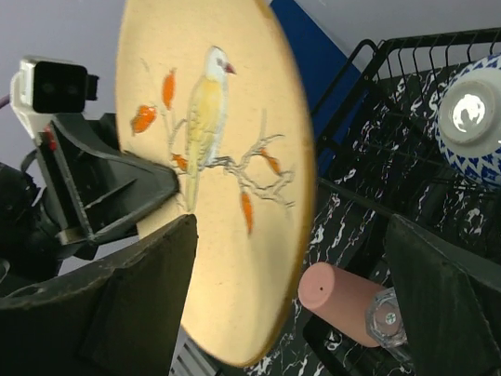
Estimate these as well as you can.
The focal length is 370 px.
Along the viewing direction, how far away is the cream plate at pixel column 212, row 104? 18.3 cm
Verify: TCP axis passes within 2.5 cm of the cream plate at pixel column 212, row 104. No
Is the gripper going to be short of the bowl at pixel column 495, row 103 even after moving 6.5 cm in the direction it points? Yes
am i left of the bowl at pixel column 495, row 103 Yes
